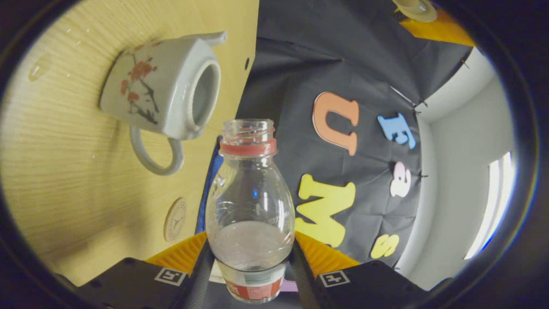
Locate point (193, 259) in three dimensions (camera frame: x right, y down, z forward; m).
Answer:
(-0.048, 0.075, 0.079)

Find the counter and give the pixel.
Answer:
[68,184]

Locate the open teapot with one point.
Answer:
(161, 91)

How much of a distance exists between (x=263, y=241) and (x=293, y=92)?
0.795 m

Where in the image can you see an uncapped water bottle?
(250,211)

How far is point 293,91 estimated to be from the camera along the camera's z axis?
2.543 ft

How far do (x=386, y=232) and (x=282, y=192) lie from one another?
3.560 ft

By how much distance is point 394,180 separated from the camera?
862 mm

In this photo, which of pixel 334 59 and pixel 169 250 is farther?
pixel 334 59

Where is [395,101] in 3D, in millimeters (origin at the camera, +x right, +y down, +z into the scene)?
(942, -453, 1018)

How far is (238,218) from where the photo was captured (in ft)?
0.298

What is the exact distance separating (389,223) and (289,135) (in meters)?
0.858

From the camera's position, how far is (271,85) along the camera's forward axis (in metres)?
0.754

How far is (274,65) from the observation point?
772 mm

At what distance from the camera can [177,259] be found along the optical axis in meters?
0.075

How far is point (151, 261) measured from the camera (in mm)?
65

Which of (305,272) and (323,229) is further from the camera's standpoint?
(323,229)

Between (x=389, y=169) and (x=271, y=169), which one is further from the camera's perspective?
(x=389, y=169)

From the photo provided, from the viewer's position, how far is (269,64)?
2.512 feet

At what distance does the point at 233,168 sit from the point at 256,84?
748mm
